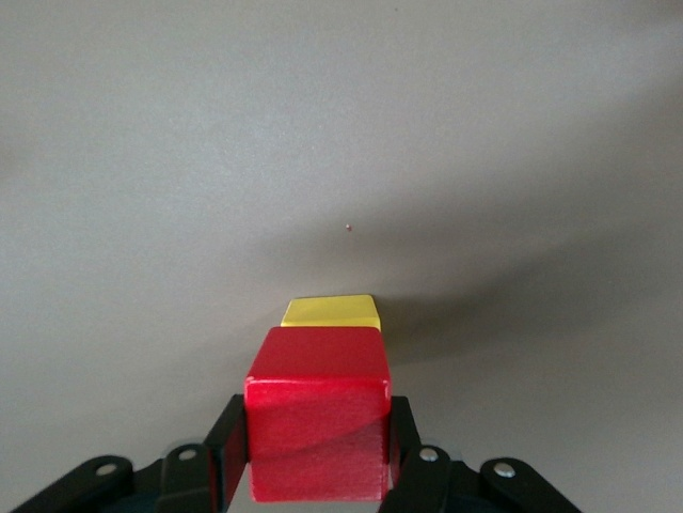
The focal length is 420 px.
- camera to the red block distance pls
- about 14.4 cm
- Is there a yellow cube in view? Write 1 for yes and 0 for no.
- 1
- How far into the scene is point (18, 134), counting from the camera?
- about 23.2 cm
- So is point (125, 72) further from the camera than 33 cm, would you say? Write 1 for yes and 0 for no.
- 0
